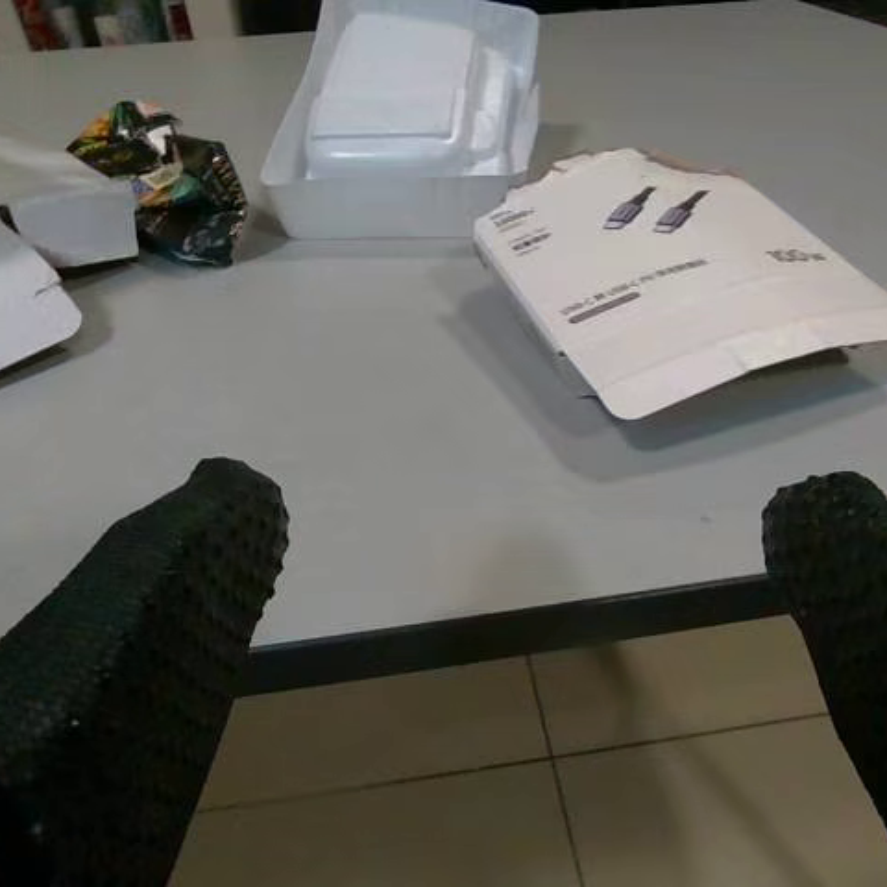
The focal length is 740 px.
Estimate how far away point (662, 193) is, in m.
0.254
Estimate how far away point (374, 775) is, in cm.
83.2
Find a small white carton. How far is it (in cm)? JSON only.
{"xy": [438, 124], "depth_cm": 30.6}
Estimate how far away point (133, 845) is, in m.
0.063
